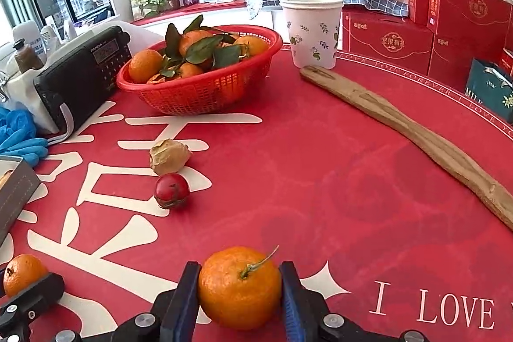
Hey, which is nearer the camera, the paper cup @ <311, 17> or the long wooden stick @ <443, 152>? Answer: The long wooden stick.
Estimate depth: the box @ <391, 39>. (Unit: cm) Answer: Around 91.8 centimeters.
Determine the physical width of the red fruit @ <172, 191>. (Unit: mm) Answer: 23 millimeters or so.
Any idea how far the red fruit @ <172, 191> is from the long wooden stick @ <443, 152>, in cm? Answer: Approximately 19.9 centimeters.
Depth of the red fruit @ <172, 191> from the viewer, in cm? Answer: It's roughly 16.5 centimeters from the lens.
